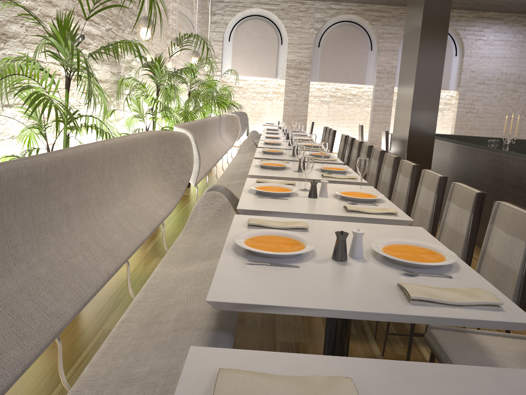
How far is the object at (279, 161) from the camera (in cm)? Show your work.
Edges: (259, 159), (289, 163)
Physical span ≈ 28.9 cm
Apparent span = √((289 − 259)² + (163 − 159)²) = 30 px
Focal length ≈ 460 px
Distance = focal length × physical span / apparent span = 460 × 28.9 / 30 = 443.1 cm
